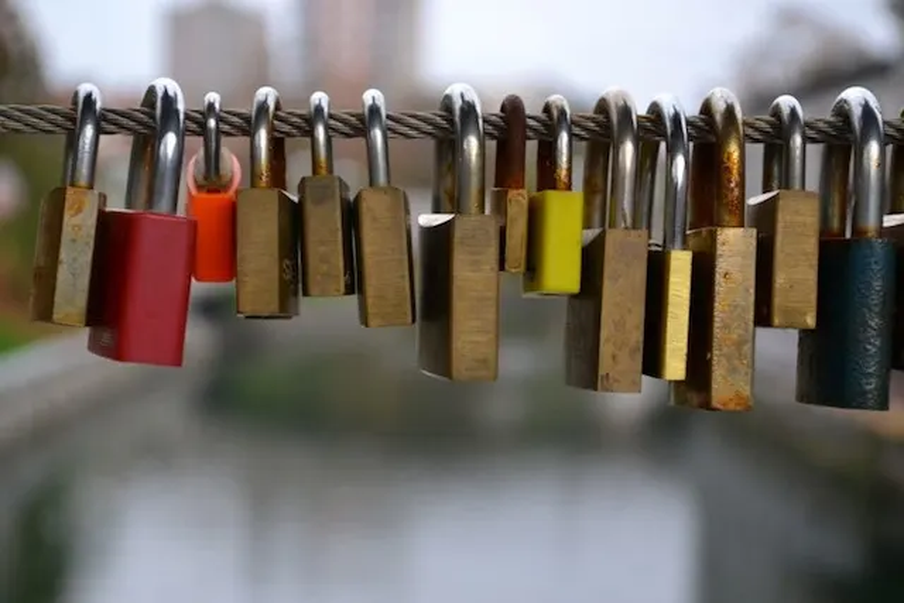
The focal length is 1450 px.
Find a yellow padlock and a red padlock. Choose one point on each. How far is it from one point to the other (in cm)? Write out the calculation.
Yellow padlock: pixel (554, 212), depth ≈ 31.9 cm
Red padlock: pixel (147, 247), depth ≈ 31.0 cm
Gap across the image ≈ 8.8 cm
Depth gap = 31.9 − 31.0 = 0.9 cm
Straight-line distance = √(gap across the image² + depth gap²) = √(8.8² + 0.9²) = 8.8 cm
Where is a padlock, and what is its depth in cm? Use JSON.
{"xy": [721, 269], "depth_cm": 32.1}
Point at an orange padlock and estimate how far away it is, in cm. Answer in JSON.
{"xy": [213, 199], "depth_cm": 32.8}
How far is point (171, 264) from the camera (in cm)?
31.1
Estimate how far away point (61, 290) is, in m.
0.309
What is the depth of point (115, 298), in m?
0.314
